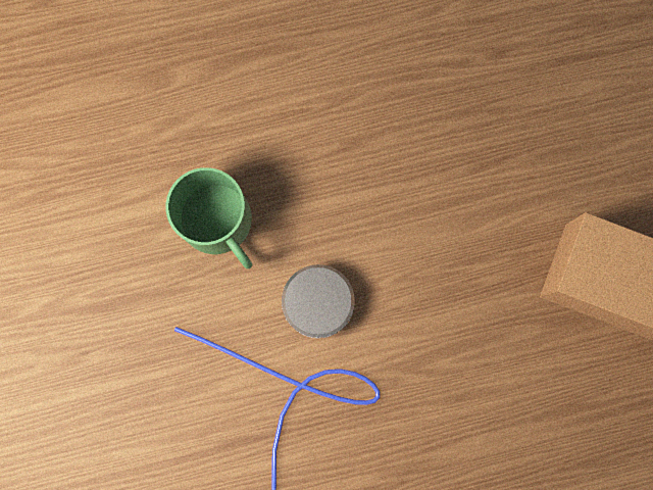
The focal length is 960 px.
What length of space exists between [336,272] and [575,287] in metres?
0.273

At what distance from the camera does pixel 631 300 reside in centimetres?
104.6

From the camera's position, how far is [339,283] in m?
1.112

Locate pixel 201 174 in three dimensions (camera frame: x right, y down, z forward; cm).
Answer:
(-14.1, -8.0, 109.0)

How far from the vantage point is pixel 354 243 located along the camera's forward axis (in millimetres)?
1153

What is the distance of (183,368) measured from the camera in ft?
3.731

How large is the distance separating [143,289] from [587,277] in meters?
0.516

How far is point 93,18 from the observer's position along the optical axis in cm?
119.1

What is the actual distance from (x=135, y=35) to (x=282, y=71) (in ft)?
0.613

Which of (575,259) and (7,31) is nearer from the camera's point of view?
(575,259)

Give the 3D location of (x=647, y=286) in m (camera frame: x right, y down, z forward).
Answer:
(0.354, 0.046, 1.048)

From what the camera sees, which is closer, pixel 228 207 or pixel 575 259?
pixel 575 259

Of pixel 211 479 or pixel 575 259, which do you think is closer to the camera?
pixel 575 259

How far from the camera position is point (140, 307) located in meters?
1.147

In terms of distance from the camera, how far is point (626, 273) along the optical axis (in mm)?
1050

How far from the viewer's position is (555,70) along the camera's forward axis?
1177 millimetres

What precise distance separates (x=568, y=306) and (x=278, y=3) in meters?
0.513
